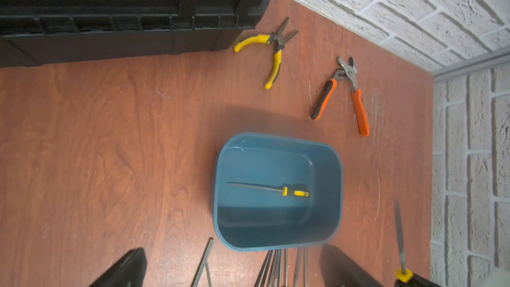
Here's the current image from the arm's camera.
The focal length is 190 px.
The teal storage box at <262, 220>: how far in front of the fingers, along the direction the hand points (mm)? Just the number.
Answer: 198
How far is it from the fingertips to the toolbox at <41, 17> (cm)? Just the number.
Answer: 24.8
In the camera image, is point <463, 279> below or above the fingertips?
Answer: below
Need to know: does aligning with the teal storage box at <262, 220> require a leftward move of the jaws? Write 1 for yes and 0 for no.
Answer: 0
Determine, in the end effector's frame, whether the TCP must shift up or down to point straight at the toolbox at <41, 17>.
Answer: up
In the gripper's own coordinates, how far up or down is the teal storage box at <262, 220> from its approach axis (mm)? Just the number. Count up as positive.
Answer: -191
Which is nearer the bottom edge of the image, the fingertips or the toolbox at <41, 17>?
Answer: the fingertips
